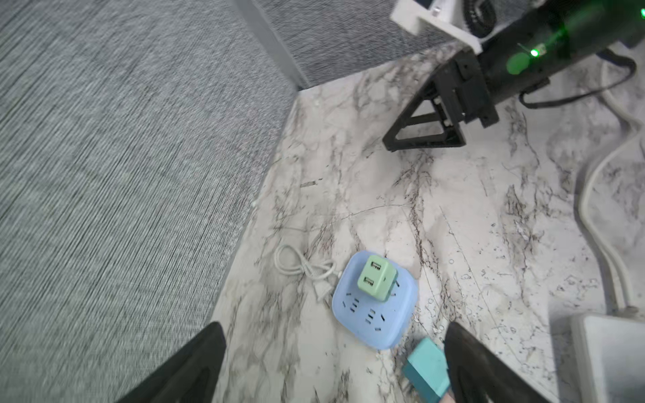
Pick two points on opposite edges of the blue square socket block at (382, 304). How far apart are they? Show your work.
True size ≈ 10.1 cm
Opposite edges: (338, 282), (410, 318)
Apparent size = √((410 - 338)² + (318 - 282)²) = 80 px
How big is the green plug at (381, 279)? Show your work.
True size ≈ 4.2 cm
Opposite edges: (362, 269), (393, 285)
Apparent size = √((393 - 362)² + (285 - 269)²) = 35 px
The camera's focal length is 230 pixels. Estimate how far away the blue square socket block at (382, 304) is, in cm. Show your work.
Distance from the camera = focal length · true size / apparent size = 230 · 10.1 / 80 = 29.0 cm
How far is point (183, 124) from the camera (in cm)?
45.9
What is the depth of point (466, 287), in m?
0.269
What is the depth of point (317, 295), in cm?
36.1
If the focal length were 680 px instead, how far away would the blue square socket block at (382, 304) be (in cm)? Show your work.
Distance from the camera = focal length · true size / apparent size = 680 · 10.1 / 80 = 85.8 cm
